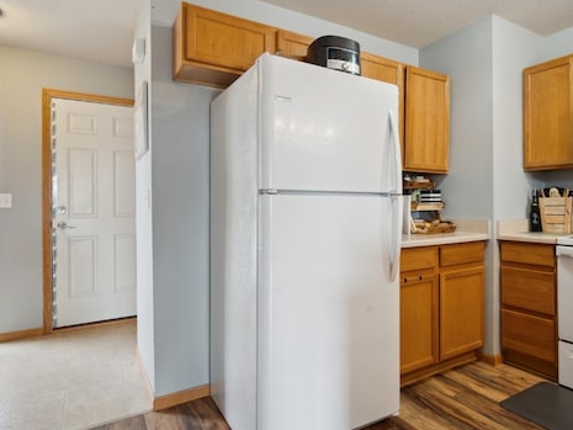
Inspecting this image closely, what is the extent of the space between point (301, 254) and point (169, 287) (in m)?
0.95

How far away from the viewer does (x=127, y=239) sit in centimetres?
372

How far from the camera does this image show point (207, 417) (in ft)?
6.51

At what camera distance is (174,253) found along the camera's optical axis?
214 cm

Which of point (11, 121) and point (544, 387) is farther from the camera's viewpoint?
point (11, 121)

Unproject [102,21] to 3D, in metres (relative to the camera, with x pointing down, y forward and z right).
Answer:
(-1.37, 2.75, -1.29)

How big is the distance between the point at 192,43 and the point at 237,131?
54cm

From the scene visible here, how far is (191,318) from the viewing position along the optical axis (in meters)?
2.17

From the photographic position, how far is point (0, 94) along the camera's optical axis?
3.23 meters

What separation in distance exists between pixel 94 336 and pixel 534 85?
4.05 m

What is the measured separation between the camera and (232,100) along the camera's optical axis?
1.85m

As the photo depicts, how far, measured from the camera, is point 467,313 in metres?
2.41

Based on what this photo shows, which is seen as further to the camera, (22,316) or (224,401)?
(22,316)

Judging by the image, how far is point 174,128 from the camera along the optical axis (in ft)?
6.98

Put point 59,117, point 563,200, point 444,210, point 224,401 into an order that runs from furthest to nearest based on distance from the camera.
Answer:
point 59,117 → point 444,210 → point 563,200 → point 224,401

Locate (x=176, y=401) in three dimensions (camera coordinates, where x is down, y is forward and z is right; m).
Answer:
(1.05, 2.13, -0.61)

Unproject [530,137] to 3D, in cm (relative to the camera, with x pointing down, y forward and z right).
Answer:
(-57, 258, 181)

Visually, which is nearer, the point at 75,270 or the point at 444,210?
the point at 444,210

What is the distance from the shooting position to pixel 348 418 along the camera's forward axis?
1678 mm

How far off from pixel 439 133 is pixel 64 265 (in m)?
3.42

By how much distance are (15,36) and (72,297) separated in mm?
2185

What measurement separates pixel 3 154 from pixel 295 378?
3142 mm

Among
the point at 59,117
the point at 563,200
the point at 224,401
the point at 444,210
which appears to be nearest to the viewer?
the point at 224,401
